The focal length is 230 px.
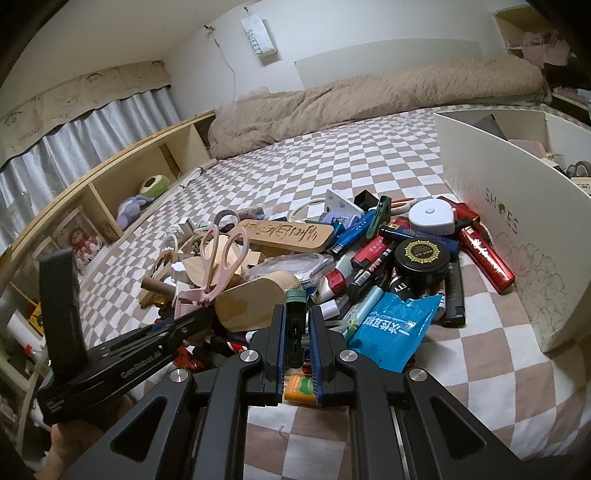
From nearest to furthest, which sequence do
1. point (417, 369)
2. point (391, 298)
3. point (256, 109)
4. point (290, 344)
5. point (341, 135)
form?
1. point (417, 369)
2. point (290, 344)
3. point (391, 298)
4. point (341, 135)
5. point (256, 109)

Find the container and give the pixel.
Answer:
(517, 236)

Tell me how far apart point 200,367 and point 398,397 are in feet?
0.611

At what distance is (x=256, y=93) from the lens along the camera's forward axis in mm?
1028

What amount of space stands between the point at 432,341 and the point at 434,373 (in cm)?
2.6

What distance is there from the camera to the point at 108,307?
34.8 cm

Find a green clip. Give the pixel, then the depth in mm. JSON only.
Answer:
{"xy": [296, 314], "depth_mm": 117}

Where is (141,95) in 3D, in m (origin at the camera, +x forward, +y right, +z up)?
(0.906, -0.979, 0.993)

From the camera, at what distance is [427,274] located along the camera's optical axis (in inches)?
6.05

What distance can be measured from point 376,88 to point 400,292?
1.008 m

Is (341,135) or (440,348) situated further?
(341,135)

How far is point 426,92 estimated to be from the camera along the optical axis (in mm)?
660

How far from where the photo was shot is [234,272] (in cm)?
20.4

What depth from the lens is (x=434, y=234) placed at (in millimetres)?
198

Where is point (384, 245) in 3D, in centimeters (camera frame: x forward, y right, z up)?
(22.1, 8.8, 0.9)

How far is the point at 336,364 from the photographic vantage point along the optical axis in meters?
0.076

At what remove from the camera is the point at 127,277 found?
0.416 meters

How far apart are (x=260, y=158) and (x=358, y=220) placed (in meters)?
0.708

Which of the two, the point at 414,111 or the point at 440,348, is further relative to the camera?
the point at 414,111
